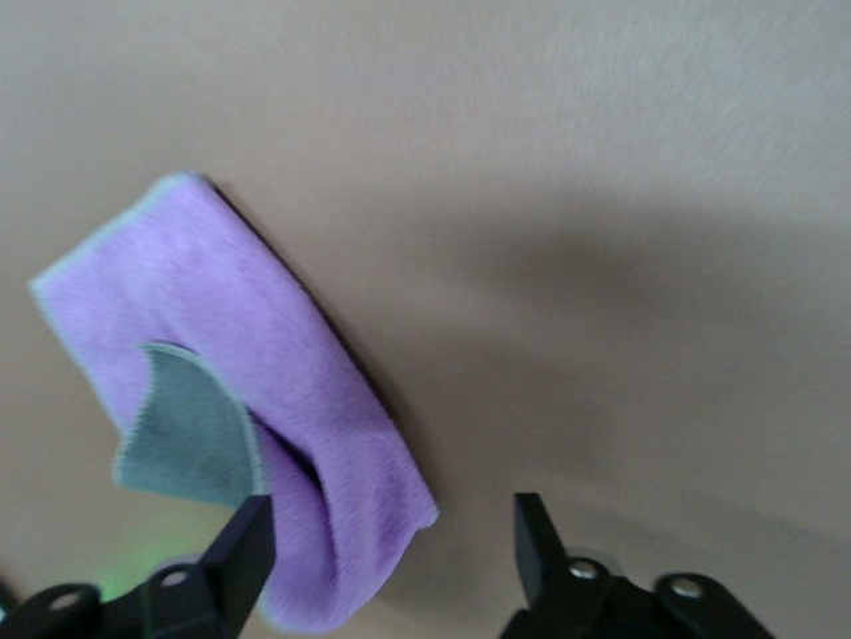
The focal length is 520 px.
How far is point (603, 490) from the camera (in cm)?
20.0
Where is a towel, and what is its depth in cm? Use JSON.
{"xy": [173, 306], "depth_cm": 25.1}
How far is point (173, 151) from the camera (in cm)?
23.1
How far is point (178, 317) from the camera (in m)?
0.251
